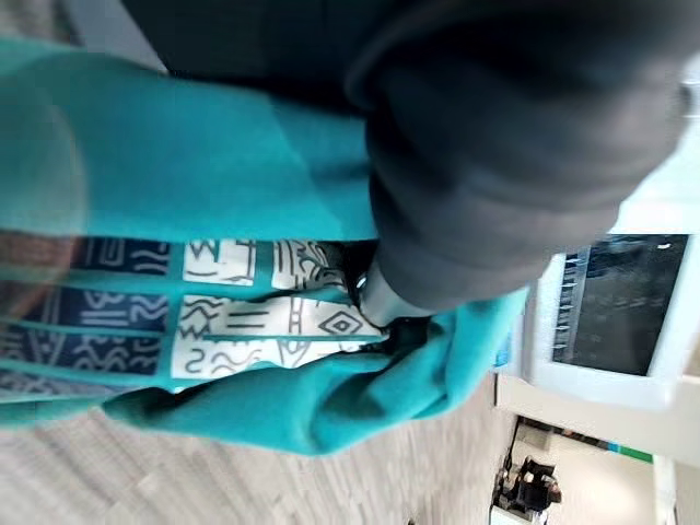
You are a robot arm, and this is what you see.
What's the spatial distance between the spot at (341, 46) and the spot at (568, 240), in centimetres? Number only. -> 6.2
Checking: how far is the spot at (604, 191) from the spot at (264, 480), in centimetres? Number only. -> 112.8
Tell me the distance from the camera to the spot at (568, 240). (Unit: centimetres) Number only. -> 7.4
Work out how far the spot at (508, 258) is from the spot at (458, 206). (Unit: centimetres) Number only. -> 1.9
